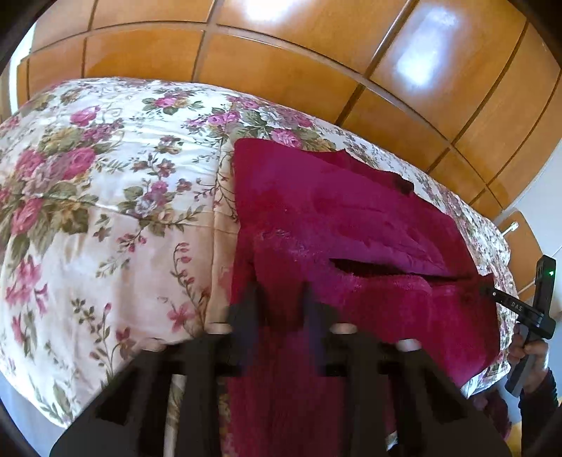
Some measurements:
Prompt: How far does the spot at 96,260 sit from the floral quilted bedspread at 105,197? (Unit: centimeters) Tell me briefly.
Response: They're about 6.5 cm apart.

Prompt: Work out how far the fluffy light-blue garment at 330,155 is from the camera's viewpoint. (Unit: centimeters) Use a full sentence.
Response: I can't find the fluffy light-blue garment in this picture.

